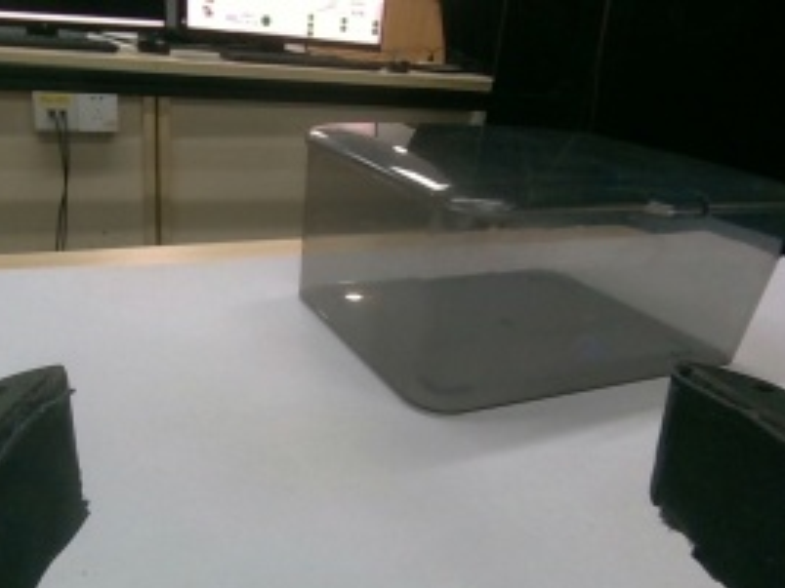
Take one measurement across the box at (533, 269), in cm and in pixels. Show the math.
Real size ~ 25.4 cm
Endpoints: (303, 264), (769, 276)
Size in the image = sqrt((769 - 303)**2 + (276 - 264)**2) = 466 px
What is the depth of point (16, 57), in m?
1.19
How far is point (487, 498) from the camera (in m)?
0.25
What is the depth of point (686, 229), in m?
0.30
